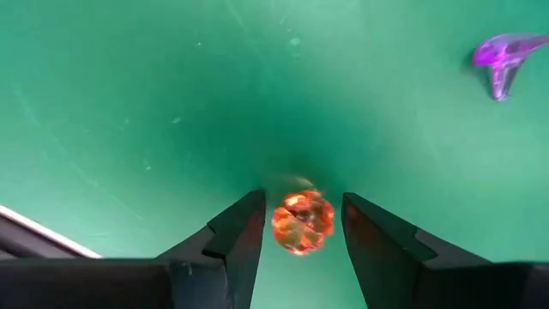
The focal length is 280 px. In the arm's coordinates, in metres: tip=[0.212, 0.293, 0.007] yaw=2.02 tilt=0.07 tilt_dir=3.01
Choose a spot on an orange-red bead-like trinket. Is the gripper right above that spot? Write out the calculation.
Orange-red bead-like trinket: pixel (302, 221)
Going straight down, the gripper lands at: (304, 203)
Offset right in the image ≈ -0.001 m
Offset up in the image ≈ -0.003 m
Image right, in the arm's axes = (cos(yaw), sin(yaw)) = (cos(2.02), sin(2.02)) = (-0.434, 0.901)
Image up, in the arm's axes = (-sin(yaw), cos(yaw)) = (-0.901, -0.434)
Move = offset right × image right + offset up × image up = -0.001 × (-0.434, 0.901) + (-0.003) × (-0.901, -0.434) = (0.003, 0.000) m
Goal = tip + move = (0.212, 0.293) + (0.003, 0.000) = (0.215, 0.293) m
Distance to move = √(0.003² + 0.000²) = 0.003 m
Lined up (within 0.02 m)? 0.003 < 0.02, so yes
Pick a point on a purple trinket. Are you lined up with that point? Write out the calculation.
Purple trinket: pixel (502, 53)
Going straight down, the gripper lands at: (304, 203)
Offset right in the image ≈ 0.064 m
Offset up in the image ≈ 0.055 m
Image right, in the arm's axes = (cos(yaw), sin(yaw)) = (cos(2.02), sin(2.02)) = (-0.434, 0.901)
Image up, in the arm's axes = (-sin(yaw), cos(yaw)) = (-0.901, -0.434)
Move = offset right × image right + offset up × image up = 0.064 × (-0.434, 0.901) + 0.055 × (-0.901, -0.434) = (-0.077, 0.034) m
Goal = tip + move = (0.212, 0.293) + (-0.077, 0.034) = (0.135, 0.327) m
Distance to move = √((-0.077)² + 0.034²) = 0.084 m
Lined up (within 0.02 m)? 0.084 ≥ 0.02, so no
